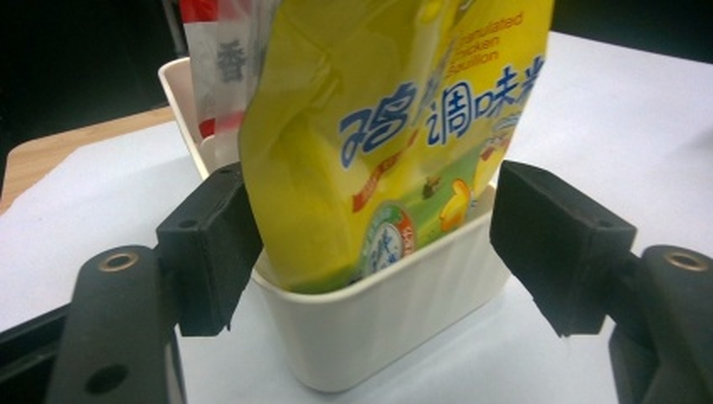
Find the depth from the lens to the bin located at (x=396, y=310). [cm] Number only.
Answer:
14
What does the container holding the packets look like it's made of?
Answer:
Off-white plastic
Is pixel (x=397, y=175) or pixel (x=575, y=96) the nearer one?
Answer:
pixel (x=397, y=175)
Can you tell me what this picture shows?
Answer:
A yellow packet of granulated chicken bouillon and a red-and-white packet stand in an off-white container on a white surface, between two black gripper jaws.
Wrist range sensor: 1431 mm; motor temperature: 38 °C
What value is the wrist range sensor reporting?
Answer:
1431 mm
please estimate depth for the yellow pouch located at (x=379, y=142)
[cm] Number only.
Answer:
10
